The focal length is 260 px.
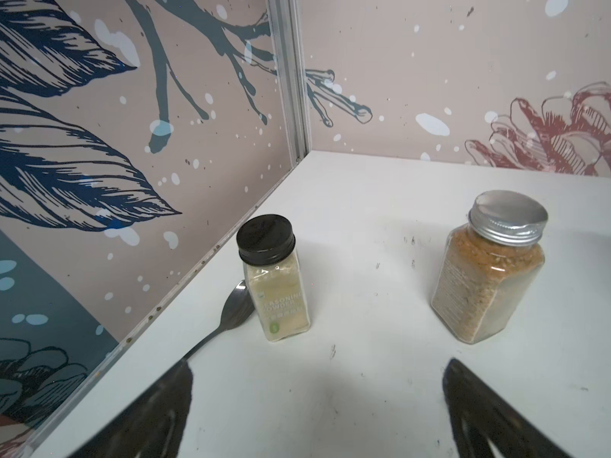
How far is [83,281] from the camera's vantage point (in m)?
0.276

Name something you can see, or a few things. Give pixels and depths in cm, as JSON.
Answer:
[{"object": "lid", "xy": [508, 216], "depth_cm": 16.0}]

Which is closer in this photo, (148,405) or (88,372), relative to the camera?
(148,405)

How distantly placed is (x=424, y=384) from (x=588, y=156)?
1.517ft

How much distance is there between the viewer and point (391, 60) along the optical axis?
1.441ft

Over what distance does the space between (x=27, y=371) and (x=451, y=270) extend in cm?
38.4

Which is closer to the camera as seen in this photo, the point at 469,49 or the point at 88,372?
the point at 88,372

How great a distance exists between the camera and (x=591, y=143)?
0.381m

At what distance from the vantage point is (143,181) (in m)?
0.312

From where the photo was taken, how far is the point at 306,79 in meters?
0.516

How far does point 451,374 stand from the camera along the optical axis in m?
0.088

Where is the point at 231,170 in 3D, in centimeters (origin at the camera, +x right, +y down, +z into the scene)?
(-12.3, -9.2, 43.6)

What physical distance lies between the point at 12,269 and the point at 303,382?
261 millimetres

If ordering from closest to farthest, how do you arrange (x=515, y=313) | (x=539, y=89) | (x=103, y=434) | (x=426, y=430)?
(x=103, y=434) < (x=426, y=430) < (x=515, y=313) < (x=539, y=89)

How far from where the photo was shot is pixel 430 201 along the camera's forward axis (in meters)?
0.372

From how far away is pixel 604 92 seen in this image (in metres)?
0.349

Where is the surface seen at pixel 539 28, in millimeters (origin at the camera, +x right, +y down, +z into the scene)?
(330, -265, 343)

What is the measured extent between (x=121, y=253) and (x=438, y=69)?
527 mm
